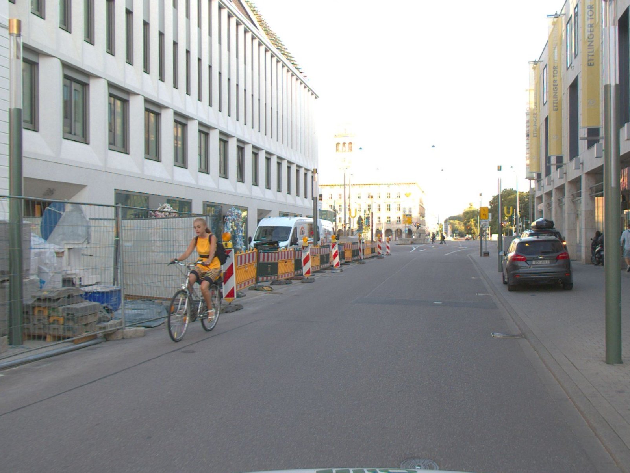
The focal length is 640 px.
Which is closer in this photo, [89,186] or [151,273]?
[151,273]

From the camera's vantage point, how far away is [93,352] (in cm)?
863

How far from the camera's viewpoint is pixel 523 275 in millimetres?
17076

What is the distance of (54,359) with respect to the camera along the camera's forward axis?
329 inches

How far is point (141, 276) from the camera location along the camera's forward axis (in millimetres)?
15074

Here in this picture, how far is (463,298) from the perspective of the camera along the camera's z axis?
16.2m

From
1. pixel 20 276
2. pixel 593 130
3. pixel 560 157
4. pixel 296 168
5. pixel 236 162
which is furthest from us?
pixel 296 168

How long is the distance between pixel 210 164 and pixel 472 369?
25397 millimetres

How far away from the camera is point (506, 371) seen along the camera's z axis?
7.47 m

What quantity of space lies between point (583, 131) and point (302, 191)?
2323 centimetres

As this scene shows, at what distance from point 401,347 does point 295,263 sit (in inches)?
565

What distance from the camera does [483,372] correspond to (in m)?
7.23

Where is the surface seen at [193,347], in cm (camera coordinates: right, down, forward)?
(-162, 141, 855)

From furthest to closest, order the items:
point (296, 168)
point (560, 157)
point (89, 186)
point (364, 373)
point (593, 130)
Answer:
point (296, 168) → point (560, 157) → point (593, 130) → point (89, 186) → point (364, 373)

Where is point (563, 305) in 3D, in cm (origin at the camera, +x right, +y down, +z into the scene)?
(546, 145, 1382)

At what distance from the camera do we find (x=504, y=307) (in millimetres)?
14369

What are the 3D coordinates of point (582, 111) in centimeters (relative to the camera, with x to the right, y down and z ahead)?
(1131, -501, 2648)

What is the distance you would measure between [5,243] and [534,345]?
7.85 m

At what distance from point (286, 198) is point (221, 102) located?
496 inches

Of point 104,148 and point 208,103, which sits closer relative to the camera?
point 104,148

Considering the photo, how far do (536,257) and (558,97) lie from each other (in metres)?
22.0

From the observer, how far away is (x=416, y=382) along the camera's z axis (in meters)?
6.82

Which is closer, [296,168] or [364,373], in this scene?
[364,373]
